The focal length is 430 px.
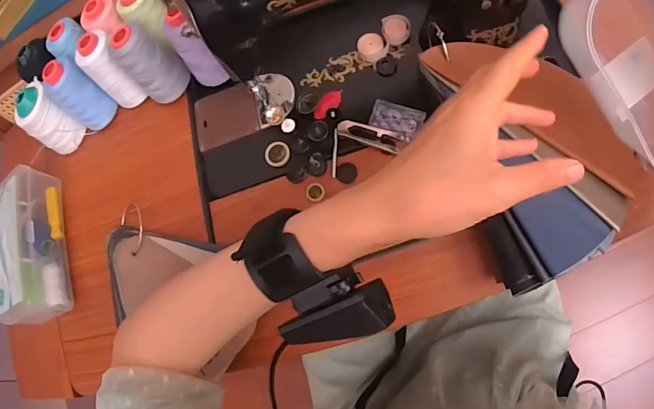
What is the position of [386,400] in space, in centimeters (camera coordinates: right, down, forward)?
(6.5, 24.5, 49.5)

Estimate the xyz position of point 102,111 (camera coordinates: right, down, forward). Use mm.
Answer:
(-273, -101, 456)

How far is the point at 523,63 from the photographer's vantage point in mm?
211

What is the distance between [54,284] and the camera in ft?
1.367

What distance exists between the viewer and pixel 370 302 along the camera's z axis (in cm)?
24.1

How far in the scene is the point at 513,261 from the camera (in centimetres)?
30.4

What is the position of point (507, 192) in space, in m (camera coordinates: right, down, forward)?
(0.089, -0.005, 0.200)

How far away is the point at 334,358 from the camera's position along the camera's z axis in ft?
1.952

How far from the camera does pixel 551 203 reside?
29.3cm

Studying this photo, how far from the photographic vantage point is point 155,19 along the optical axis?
399mm

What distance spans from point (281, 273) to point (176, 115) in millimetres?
307

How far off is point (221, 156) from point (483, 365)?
391mm

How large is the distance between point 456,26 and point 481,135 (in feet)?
0.657

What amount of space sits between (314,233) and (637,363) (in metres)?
1.111

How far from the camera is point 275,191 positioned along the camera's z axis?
416mm

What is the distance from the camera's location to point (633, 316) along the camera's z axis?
96.3cm
